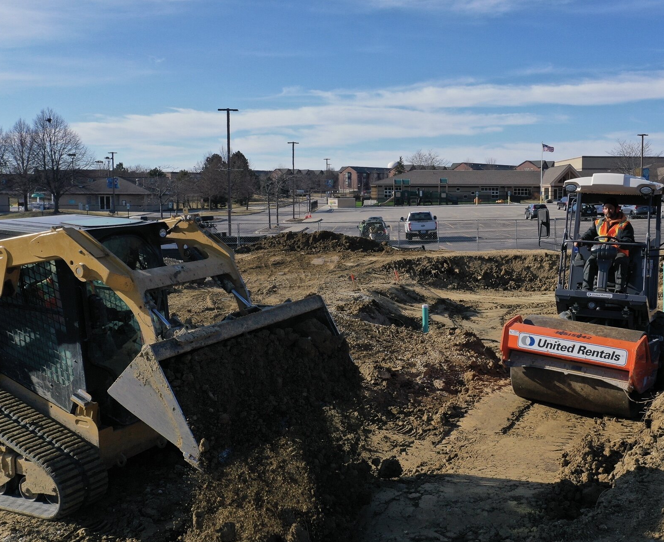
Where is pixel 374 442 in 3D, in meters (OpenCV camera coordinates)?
(0.51, 2.07, 7.49)

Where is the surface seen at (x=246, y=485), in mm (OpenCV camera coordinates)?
(-653, 1647, 4760)

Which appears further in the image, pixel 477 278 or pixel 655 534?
pixel 477 278

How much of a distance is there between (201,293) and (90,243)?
11797mm

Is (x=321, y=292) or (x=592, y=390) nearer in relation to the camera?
(x=592, y=390)

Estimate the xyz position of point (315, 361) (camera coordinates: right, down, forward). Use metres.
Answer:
(-0.15, 0.85, 5.83)

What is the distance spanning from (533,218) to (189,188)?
4047 cm

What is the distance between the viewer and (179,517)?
5.39 metres

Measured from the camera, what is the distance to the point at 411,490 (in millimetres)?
6103

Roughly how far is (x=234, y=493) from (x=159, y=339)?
1307 mm

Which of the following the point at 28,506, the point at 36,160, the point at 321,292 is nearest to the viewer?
the point at 28,506

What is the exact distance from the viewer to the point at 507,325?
26.2 feet

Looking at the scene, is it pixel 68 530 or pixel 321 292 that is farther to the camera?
pixel 321 292

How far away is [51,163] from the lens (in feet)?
196

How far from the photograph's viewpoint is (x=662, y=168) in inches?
3030

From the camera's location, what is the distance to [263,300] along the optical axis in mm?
16436

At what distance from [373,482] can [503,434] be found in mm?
2337

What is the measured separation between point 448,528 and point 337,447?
1173 millimetres

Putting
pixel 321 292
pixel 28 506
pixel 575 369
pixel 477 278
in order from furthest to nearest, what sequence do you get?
1. pixel 477 278
2. pixel 321 292
3. pixel 575 369
4. pixel 28 506

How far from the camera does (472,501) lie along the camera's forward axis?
583cm

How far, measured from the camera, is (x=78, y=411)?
5500 millimetres

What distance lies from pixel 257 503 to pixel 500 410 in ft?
15.7

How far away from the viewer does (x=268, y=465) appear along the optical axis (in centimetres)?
491
